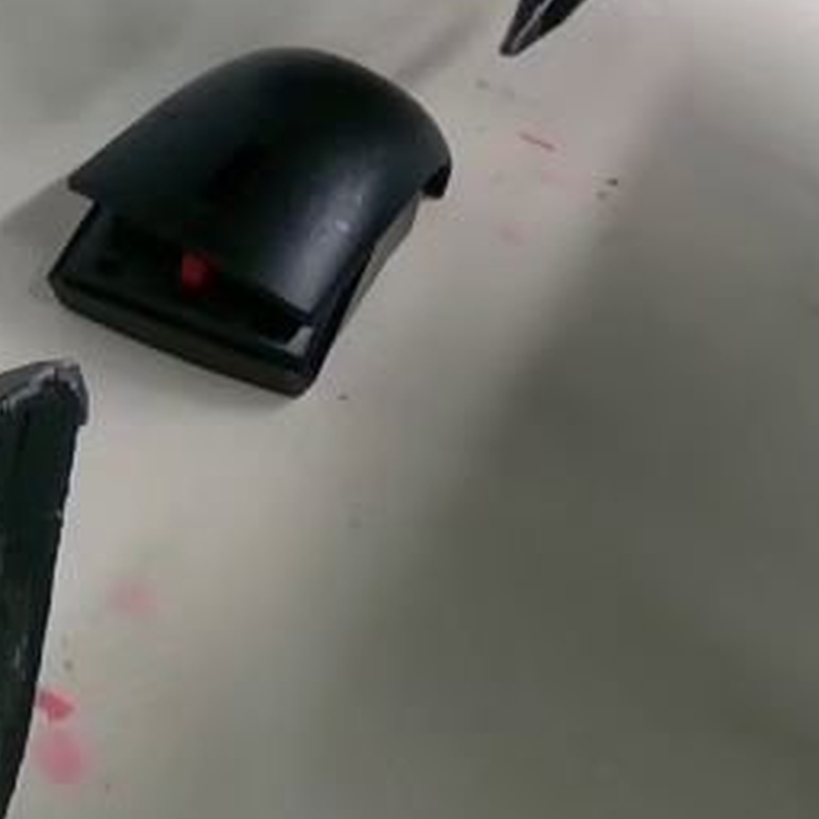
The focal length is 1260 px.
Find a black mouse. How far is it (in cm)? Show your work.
Pixel: (263, 193)
Edges: (133, 128), (367, 289)
Span in the image = sqrt((367 - 133)^2 + (289 - 128)^2) = 284 px
True span ≈ 6.1 cm
Depth = focal length * true span / span in the image = 1260 * 6.1 / 284 = 27.1 cm
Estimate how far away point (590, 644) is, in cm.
21.8
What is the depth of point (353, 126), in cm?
28.2
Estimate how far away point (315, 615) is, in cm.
21.0
